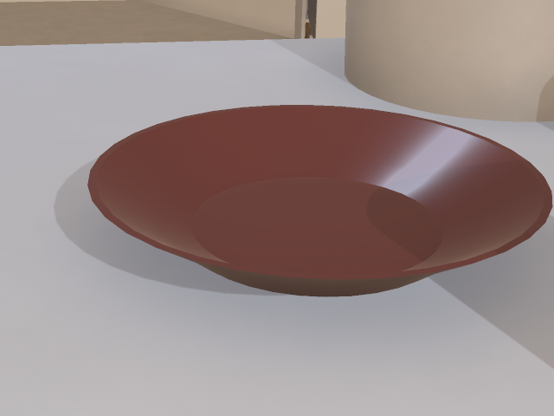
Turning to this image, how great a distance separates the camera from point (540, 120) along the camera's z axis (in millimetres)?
492

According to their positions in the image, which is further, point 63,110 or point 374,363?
point 63,110

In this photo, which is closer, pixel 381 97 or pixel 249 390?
pixel 249 390

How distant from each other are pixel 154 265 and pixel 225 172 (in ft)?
0.24

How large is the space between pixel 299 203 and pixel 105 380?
13.1 cm

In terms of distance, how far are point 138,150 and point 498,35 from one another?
0.649 feet

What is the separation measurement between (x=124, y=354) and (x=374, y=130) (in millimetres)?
177

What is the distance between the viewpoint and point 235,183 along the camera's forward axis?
39.3 cm

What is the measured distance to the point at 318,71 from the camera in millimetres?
569

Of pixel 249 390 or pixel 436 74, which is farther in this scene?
pixel 436 74

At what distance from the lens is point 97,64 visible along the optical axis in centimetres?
57.1

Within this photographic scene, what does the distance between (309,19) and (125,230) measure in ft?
3.96

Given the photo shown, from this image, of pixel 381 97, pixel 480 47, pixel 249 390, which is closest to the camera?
pixel 249 390

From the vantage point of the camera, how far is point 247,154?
1.335ft

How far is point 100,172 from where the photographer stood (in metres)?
0.35

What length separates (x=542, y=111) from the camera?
490mm

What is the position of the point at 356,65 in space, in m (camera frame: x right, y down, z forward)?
(0.044, -0.079, 0.536)

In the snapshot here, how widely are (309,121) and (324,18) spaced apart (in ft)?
2.88

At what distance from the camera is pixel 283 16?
4045 mm

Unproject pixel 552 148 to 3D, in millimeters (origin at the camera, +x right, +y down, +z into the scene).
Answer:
(130, -28, 455)

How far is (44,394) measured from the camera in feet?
0.86

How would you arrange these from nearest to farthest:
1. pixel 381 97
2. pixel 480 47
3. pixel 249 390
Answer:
pixel 249 390, pixel 480 47, pixel 381 97

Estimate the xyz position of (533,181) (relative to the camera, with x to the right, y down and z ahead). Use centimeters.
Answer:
(9.4, -1.0, 35.3)
